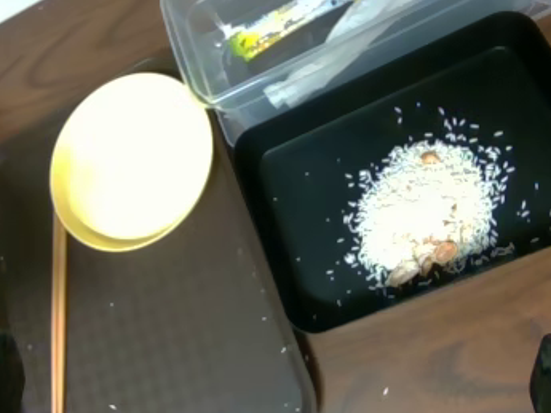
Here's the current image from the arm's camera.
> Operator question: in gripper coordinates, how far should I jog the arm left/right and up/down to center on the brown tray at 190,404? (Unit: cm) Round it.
7 centimeters to the left / 29 centimeters down
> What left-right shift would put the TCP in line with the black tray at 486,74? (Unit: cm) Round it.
18 centimeters to the right
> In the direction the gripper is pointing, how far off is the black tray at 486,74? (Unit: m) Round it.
Approximately 0.38 meters
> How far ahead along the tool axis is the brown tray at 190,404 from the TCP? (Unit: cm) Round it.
Approximately 26 centimeters
